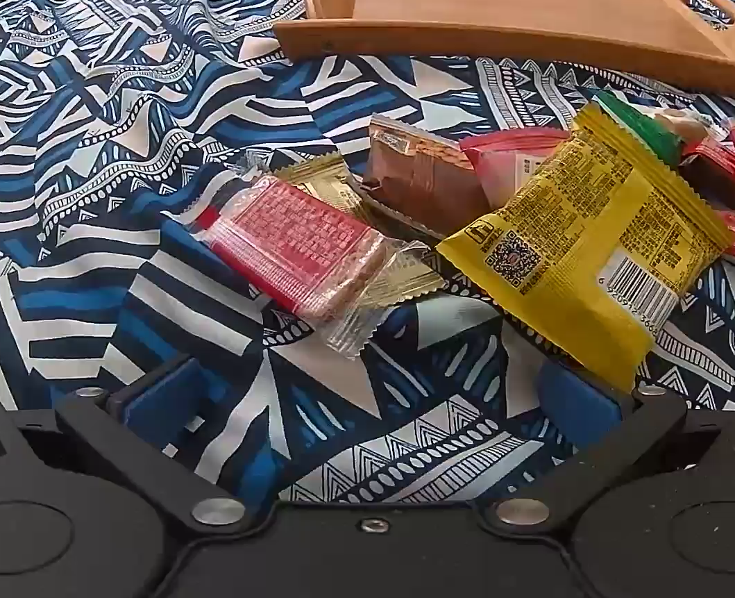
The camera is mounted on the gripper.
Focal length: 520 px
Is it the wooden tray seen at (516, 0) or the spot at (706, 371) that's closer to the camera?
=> the spot at (706, 371)
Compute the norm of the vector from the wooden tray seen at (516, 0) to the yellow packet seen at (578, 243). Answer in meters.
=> roughly 0.301 meters
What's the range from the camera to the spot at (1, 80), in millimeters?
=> roughly 274 millimeters
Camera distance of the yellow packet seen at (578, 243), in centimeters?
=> roughly 14.7 centimeters
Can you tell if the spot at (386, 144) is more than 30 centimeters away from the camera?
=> no
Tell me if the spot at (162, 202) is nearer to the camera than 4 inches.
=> no
